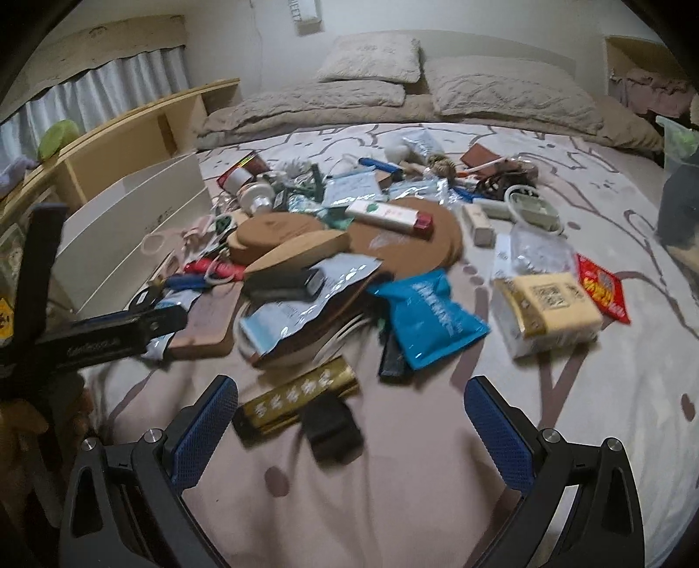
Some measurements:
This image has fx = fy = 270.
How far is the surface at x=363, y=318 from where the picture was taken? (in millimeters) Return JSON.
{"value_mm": 177}
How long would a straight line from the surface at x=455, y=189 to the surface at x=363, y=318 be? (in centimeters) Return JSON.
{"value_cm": 25.2}
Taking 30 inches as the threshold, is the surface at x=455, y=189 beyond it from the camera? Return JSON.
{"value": false}
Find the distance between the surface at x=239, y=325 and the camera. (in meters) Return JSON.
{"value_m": 0.194}
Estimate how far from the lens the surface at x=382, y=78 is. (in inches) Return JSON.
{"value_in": 29.1}
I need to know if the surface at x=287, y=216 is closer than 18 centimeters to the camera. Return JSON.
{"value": false}
